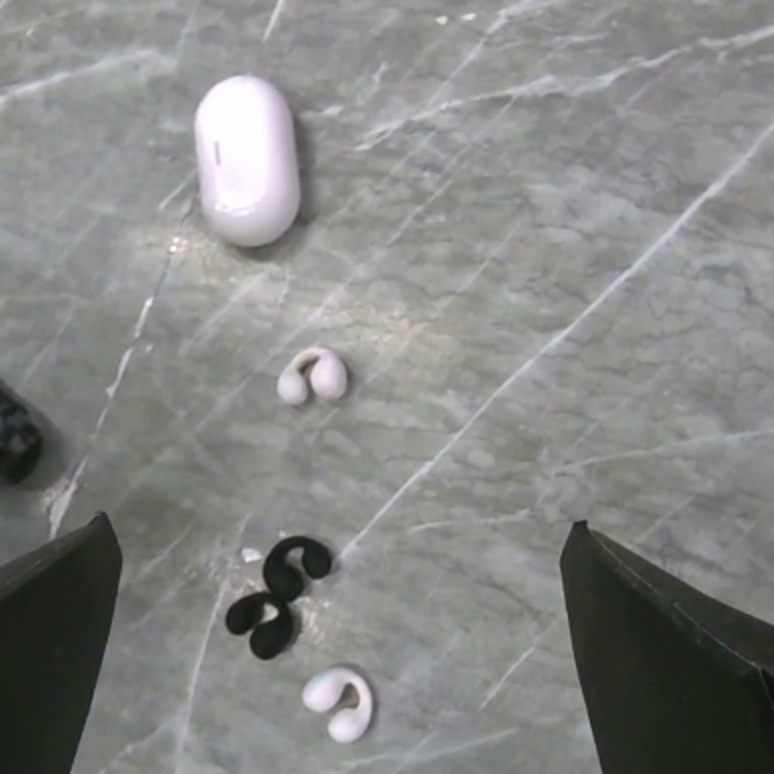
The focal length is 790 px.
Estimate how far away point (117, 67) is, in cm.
34.2
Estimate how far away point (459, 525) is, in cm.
30.0
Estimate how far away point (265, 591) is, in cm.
31.2
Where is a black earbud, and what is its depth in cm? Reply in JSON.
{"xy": [285, 583], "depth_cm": 30.2}
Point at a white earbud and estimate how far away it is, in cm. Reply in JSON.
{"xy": [325, 691], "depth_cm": 29.3}
